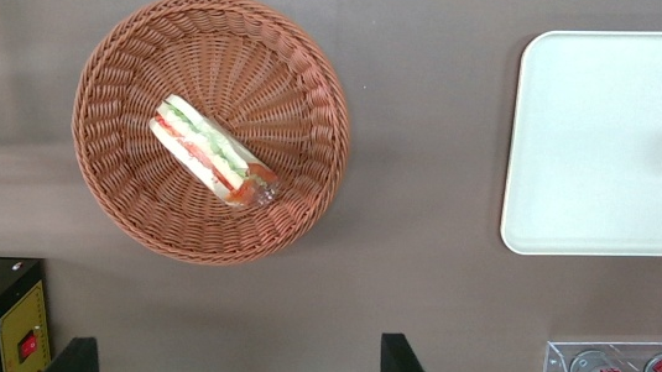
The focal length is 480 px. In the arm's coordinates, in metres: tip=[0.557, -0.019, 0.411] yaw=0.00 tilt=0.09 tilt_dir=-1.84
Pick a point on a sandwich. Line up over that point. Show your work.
Sandwich: pixel (209, 151)
Going straight down, the gripper lands at: (267, 125)
Gap right in the picture ≈ -0.055 m
Gap up in the picture ≈ -0.011 m
Picture right, in the arm's axes = (cos(yaw), sin(yaw)) = (cos(0.00), sin(0.00)) = (1.000, 0.000)
Picture up, in the arm's axes = (-sin(yaw), cos(yaw)) = (0.000, 1.000)
Move = gap right × picture right + gap up × picture up = -0.055 × (1.000, 0.000) + (-0.011) × (0.000, 1.000) = (-0.055, -0.011) m
Target = tip + move = (0.557, -0.019) + (-0.055, -0.011) = (0.502, -0.030) m
Distance to move = √((-0.055)² + (-0.011)²) = 0.056 m
Lined up to begin with (within 0.02 m)? 0.056 ≥ 0.02, so no
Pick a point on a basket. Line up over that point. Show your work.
Basket: pixel (120, 197)
Going straight down, the gripper lands at: (267, 125)
Gap right in the picture ≈ -0.168 m
Gap up in the picture ≈ -0.077 m
Picture right, in the arm's axes = (cos(yaw), sin(yaw)) = (cos(0.00), sin(0.00)) = (1.000, 0.000)
Picture up, in the arm's axes = (-sin(yaw), cos(yaw)) = (0.000, 1.000)
Move = gap right × picture right + gap up × picture up = -0.168 × (1.000, 0.000) + (-0.077) × (0.000, 1.000) = (-0.168, -0.077) m
Target = tip + move = (0.557, -0.019) + (-0.168, -0.077) = (0.389, -0.096) m
Distance to move = √((-0.168)² + (-0.077)²) = 0.185 m
Lined up to begin with (within 0.02 m)? 0.185 ≥ 0.02, so no
